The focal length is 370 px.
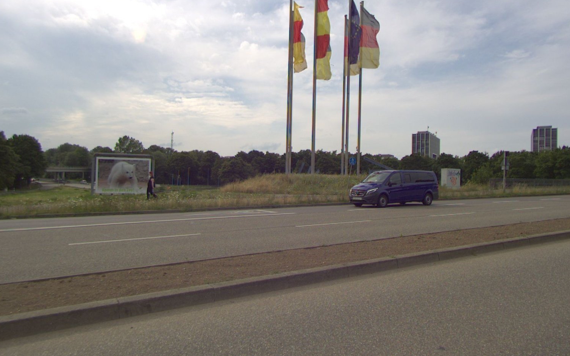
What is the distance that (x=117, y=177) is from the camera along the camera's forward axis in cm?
5266

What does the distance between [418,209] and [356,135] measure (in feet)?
86.6

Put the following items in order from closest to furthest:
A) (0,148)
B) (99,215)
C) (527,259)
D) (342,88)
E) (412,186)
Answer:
1. (527,259)
2. (99,215)
3. (412,186)
4. (342,88)
5. (0,148)

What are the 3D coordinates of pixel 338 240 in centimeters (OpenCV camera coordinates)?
(115, 129, 819)

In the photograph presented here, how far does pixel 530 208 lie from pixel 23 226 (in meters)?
18.6

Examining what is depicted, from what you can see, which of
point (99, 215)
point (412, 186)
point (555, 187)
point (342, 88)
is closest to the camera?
point (99, 215)

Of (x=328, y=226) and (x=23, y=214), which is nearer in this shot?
(x=328, y=226)

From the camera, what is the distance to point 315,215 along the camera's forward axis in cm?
1338

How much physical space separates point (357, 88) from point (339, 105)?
3.83 metres

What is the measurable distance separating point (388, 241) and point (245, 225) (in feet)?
15.1

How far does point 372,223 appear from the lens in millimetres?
11195

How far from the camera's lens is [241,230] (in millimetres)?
9567

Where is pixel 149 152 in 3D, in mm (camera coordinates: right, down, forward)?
(-20192, -3609, 54268)

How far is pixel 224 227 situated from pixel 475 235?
593cm

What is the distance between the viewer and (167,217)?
1311 centimetres

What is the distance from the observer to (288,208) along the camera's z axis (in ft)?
54.7

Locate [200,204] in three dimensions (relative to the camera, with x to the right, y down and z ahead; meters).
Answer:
(-4.08, 1.22, 17.73)

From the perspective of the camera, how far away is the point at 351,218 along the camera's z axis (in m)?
12.2

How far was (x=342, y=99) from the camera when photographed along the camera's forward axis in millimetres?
44674

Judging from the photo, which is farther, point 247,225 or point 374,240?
point 247,225

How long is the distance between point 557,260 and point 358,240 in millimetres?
3253

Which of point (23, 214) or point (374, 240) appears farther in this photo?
point (23, 214)

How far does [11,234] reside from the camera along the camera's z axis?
8.81m
